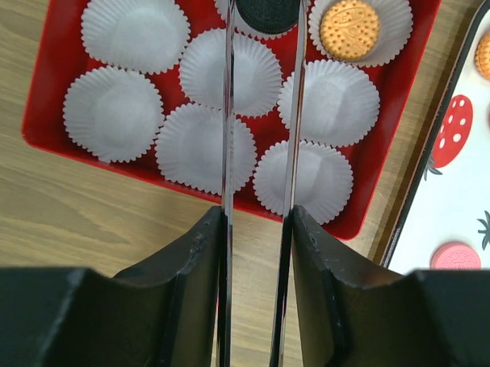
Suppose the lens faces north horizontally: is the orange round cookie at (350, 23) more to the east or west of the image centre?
east
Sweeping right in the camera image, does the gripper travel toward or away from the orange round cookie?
toward
